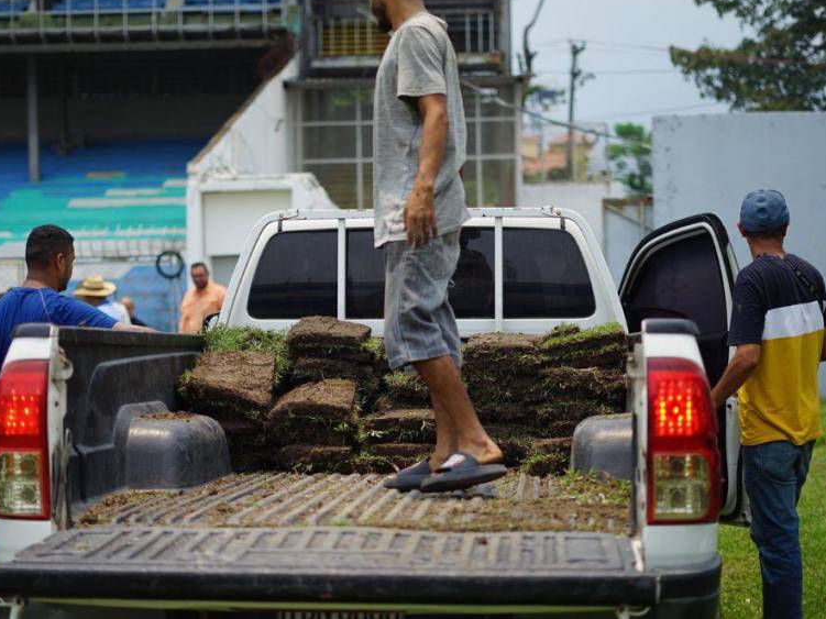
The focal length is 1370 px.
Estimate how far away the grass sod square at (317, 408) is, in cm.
559.8
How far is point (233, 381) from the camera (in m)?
5.63
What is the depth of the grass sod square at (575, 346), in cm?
565.2
